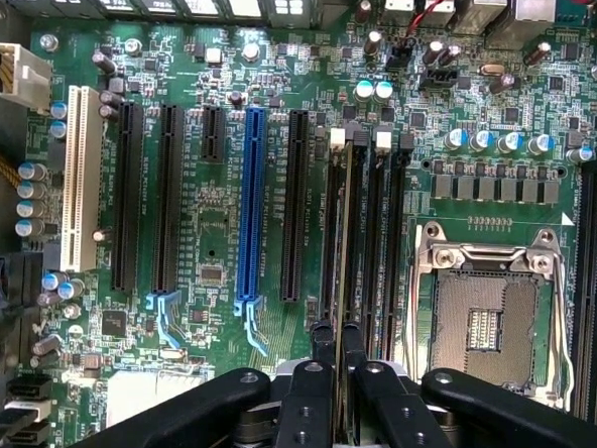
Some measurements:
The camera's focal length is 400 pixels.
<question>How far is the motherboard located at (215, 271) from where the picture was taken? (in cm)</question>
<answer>19.5 centimetres</answer>
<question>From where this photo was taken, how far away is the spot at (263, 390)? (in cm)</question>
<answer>9.9 centimetres</answer>
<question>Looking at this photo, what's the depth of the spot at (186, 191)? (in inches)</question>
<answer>7.7 inches</answer>
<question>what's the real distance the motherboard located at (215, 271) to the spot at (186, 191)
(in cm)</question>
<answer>4.2 centimetres</answer>
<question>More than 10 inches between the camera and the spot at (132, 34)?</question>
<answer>no</answer>
